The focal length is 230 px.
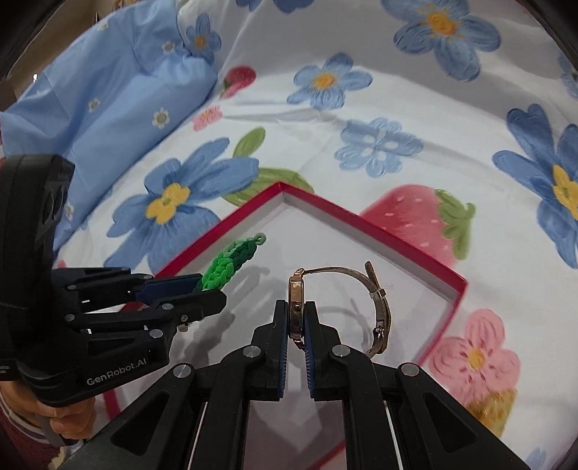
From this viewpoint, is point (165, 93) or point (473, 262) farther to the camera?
point (165, 93)

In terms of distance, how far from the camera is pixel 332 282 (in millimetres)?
175

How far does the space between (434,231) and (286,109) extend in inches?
11.61

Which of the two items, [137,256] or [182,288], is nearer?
[182,288]

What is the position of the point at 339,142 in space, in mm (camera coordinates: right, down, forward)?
(67, -125, 282)

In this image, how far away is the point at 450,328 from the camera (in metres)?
0.122

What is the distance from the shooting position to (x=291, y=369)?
0.138 metres

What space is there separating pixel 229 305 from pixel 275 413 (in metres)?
0.098

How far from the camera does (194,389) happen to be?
2.31 inches

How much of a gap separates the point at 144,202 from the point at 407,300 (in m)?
0.387

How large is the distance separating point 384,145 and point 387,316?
0.220 metres

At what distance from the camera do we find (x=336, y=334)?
0.089 m

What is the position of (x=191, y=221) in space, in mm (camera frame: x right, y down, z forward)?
(-116, -17, 253)

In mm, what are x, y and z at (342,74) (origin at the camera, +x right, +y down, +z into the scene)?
(85, -263, 295)

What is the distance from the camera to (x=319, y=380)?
0.214 feet

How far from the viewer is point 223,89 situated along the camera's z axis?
0.469m

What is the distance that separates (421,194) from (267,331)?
0.628 feet

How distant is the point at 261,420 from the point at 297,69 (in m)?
0.496

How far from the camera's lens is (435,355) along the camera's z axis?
0.375 ft

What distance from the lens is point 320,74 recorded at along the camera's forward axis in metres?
0.314

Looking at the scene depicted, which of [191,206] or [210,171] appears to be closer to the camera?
[191,206]

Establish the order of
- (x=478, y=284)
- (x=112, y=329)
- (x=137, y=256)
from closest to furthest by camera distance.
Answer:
(x=112, y=329)
(x=478, y=284)
(x=137, y=256)

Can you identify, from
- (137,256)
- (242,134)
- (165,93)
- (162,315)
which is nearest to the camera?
(162,315)
